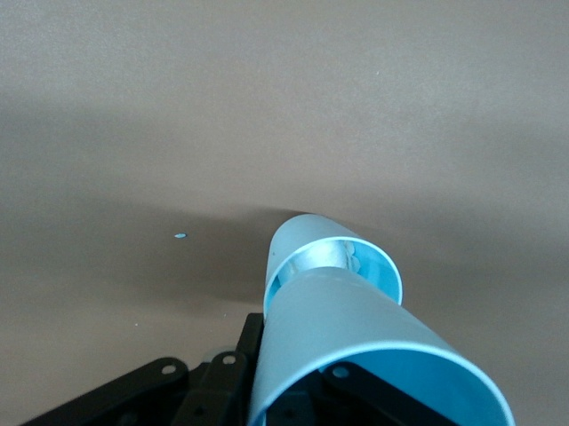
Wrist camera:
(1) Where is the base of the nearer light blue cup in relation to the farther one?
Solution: The base of the nearer cup is at the open mouth of the farther cup, partly inside it.
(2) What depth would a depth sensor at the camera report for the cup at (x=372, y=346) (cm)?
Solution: Maybe 9.8 cm.
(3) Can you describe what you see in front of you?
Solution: Two light blue cups are in view near the black gripper at the bottom, against a plain greyish-brown surface. Soft shadows fall across the surface, and there is a tiny pale blue speck to the left of the cups.
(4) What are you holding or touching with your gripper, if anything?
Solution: My black gripper appears to be holding the nearer light blue cup by its side, with one finger inside it.
